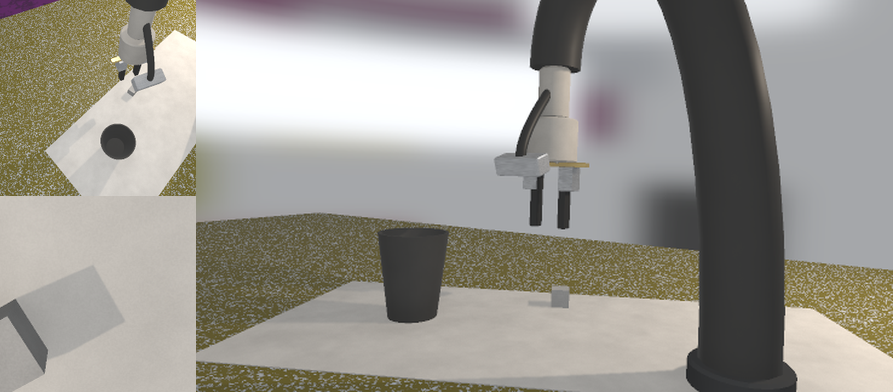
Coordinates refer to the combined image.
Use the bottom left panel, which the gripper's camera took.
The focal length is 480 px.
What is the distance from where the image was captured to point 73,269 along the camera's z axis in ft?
0.588

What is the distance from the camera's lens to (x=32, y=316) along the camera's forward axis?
183 millimetres

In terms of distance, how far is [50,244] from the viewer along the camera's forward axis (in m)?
0.177

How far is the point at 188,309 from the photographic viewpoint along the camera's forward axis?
0.607 ft

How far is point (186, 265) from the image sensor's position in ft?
0.594

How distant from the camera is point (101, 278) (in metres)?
0.181
